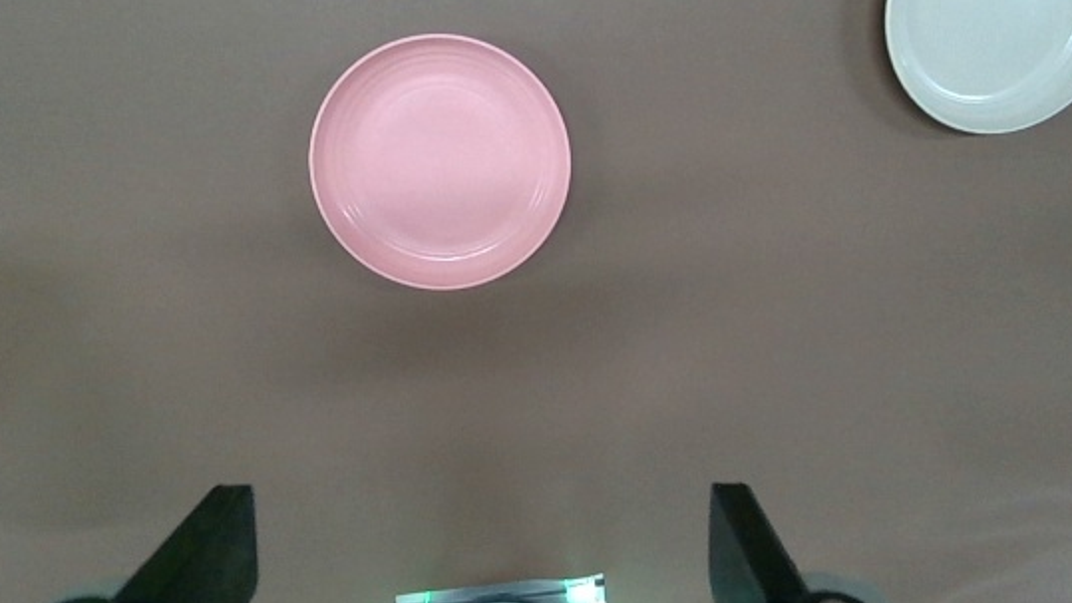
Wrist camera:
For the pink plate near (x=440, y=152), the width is 19.7 cm.
